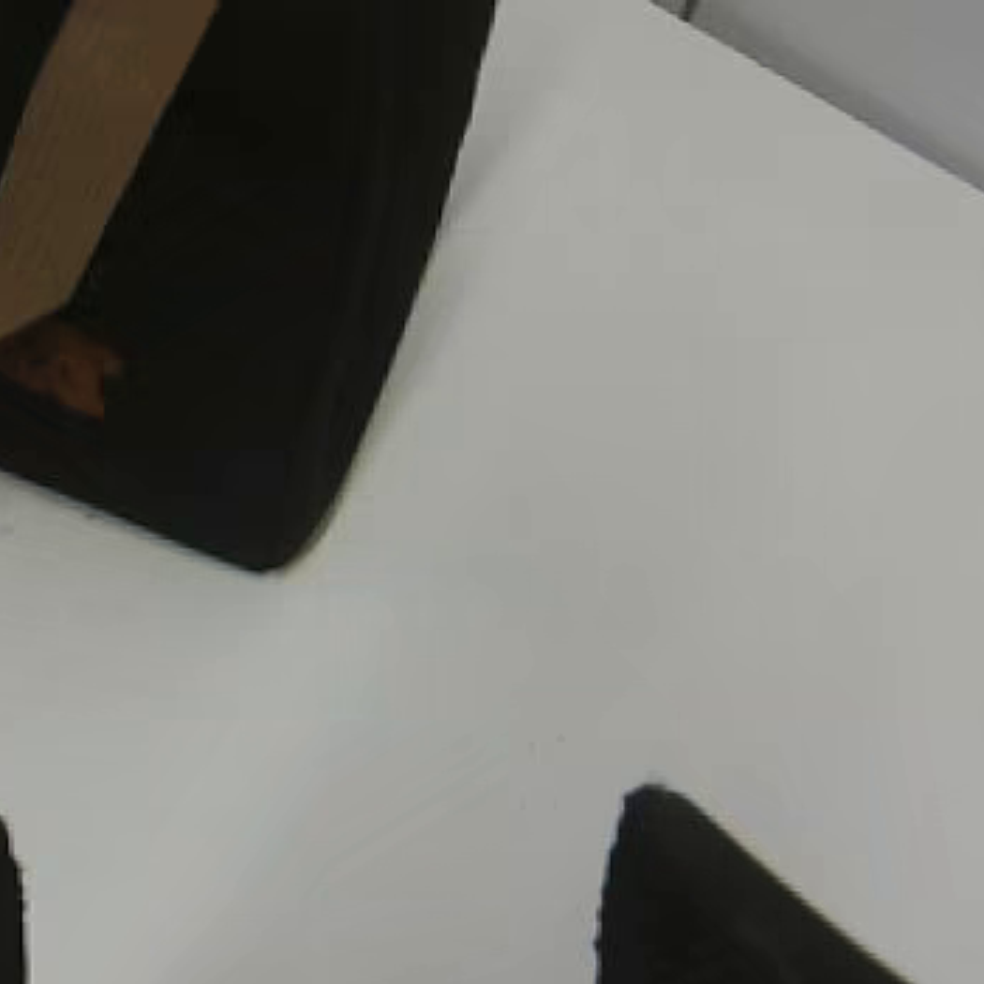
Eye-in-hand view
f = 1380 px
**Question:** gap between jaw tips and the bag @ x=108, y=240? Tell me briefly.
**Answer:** Estimated at 25.0 cm.

